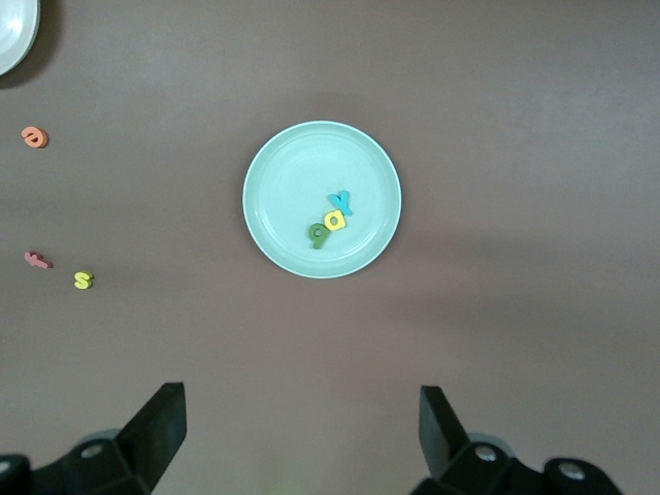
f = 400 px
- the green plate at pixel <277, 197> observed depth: 20.4 in
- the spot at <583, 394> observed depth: 23.2 in
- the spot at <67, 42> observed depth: 19.1 in
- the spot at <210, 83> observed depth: 19.4 in
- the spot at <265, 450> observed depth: 24.8 in
